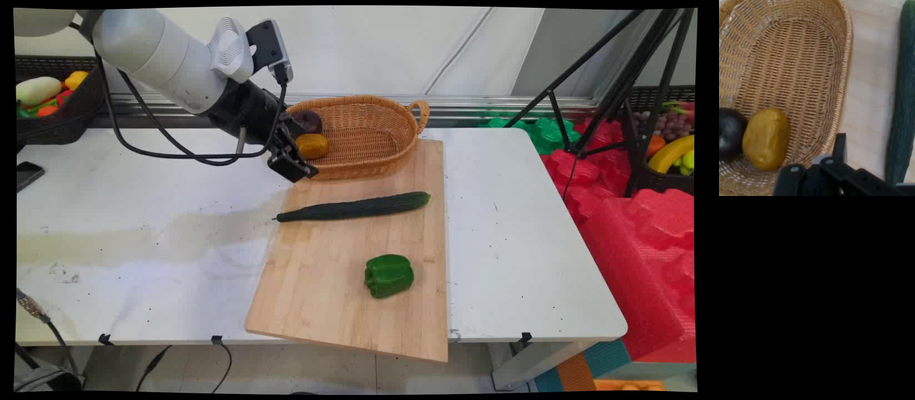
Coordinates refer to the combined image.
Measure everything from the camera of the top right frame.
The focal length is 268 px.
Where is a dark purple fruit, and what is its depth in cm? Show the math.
Position in the image: (726, 133)
Edge pixels: (730, 108), (730, 160)
Size in the image = 160 - 108 = 52 px
True size: about 7.9 cm
Distance from the camera = focal length * true size / size in the image = 268 * 7.9 / 52 = 40.7 cm
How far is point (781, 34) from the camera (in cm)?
49.3
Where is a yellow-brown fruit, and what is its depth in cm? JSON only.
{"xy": [766, 139], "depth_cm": 38.6}
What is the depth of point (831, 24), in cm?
46.2
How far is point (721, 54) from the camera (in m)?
0.479
